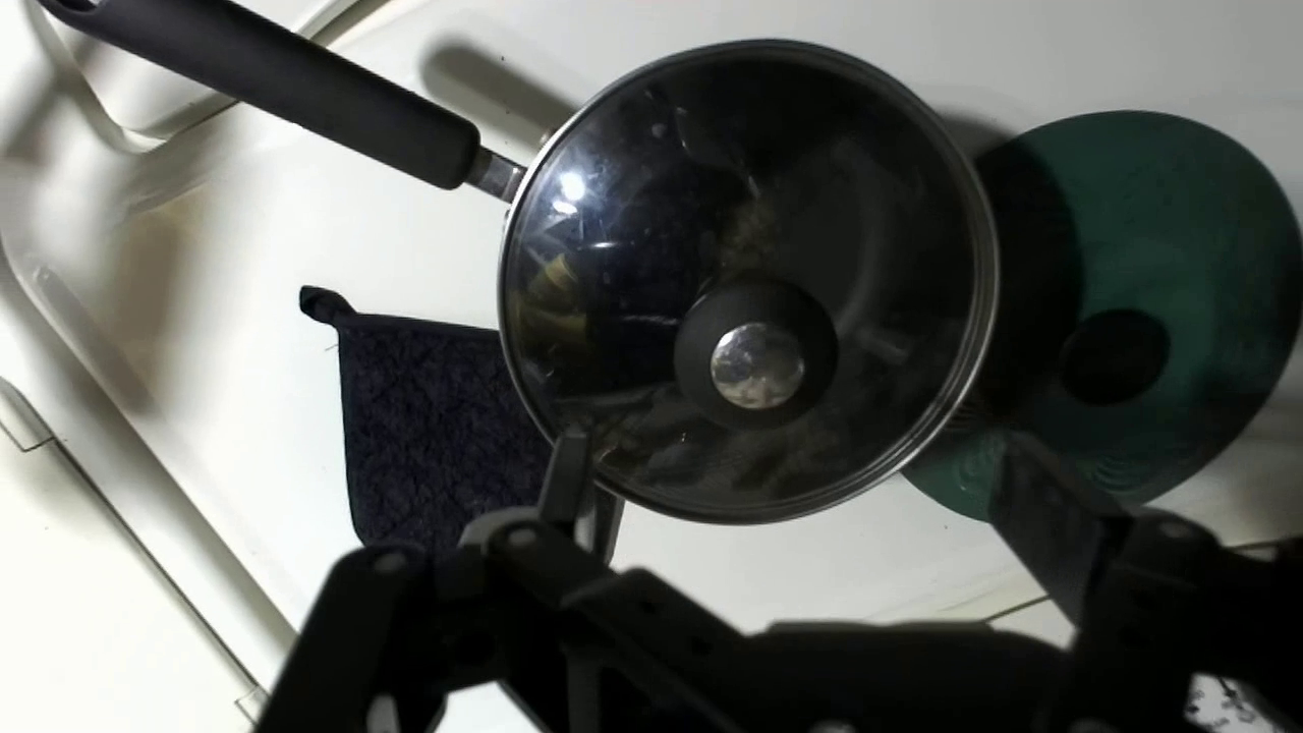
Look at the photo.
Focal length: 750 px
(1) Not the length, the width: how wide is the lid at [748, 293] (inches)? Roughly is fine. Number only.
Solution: 7
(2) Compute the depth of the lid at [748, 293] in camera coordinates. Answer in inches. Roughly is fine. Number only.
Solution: 9
